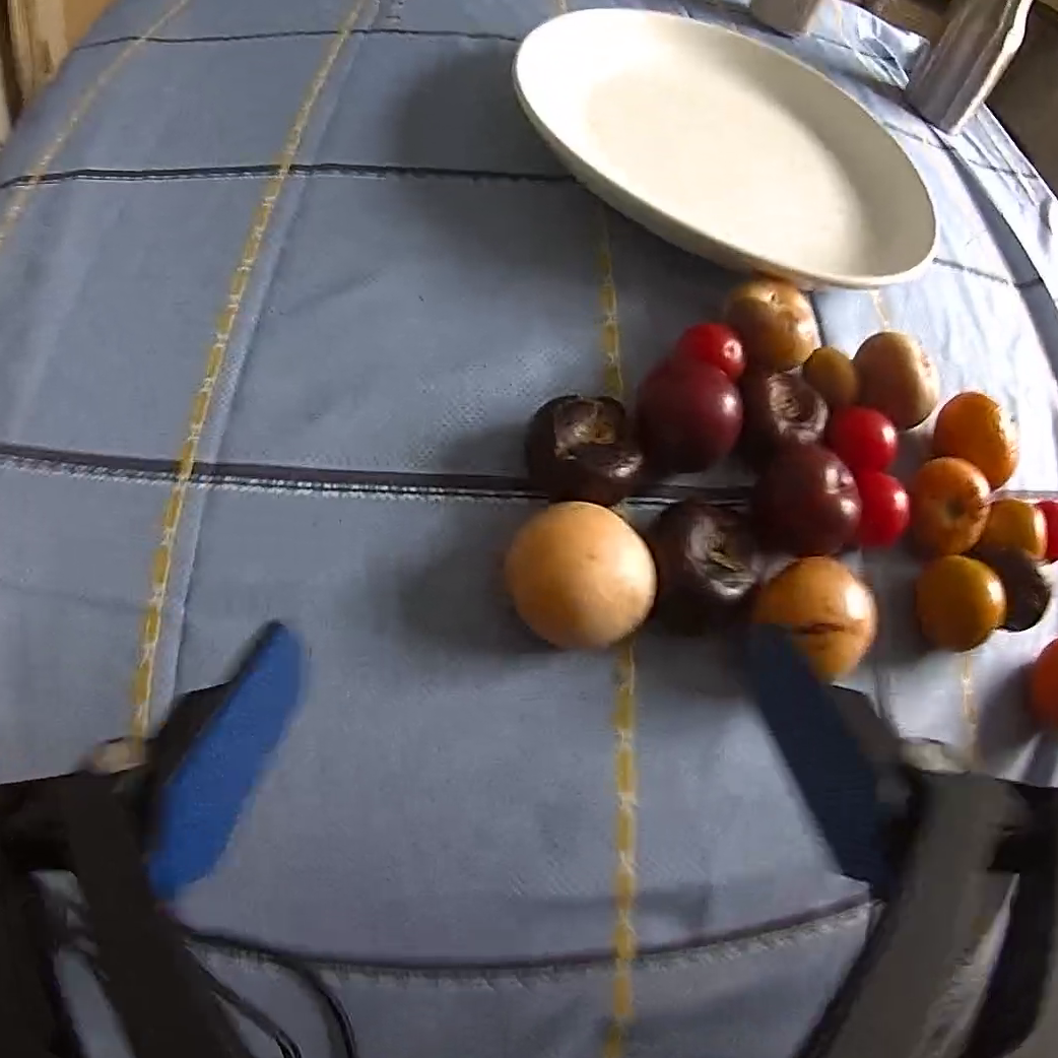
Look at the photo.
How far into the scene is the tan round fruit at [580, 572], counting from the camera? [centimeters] 17.6 centimetres
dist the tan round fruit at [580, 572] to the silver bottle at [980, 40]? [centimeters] 57.7 centimetres
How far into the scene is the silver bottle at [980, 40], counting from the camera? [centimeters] 33.6 centimetres
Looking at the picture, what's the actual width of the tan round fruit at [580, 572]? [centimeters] 4.2 centimetres
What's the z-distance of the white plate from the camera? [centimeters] 31.7 centimetres
